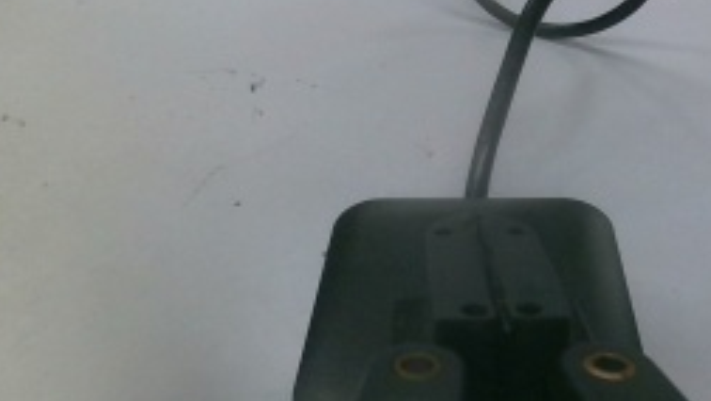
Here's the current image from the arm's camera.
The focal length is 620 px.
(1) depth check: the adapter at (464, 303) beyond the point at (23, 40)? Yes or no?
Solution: No
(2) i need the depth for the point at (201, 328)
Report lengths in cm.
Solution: The depth is 19.0 centimeters.
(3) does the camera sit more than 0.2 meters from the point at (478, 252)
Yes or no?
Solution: No
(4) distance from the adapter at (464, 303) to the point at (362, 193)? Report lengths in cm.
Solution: Around 15.0 centimeters, point to point.
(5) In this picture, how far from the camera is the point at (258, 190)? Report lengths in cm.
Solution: Maybe 23.9 centimeters.
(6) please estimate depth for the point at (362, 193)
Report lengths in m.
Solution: It's about 0.231 meters away.
